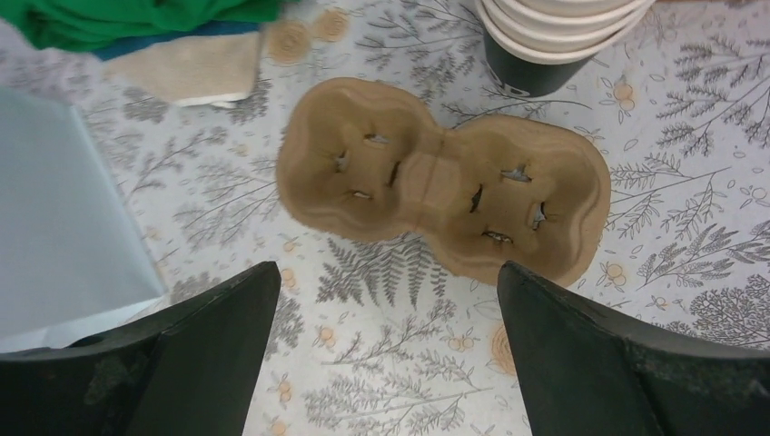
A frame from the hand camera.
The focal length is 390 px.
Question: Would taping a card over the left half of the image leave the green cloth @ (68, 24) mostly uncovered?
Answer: no

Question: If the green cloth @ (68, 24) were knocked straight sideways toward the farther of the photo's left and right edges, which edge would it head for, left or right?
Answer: right

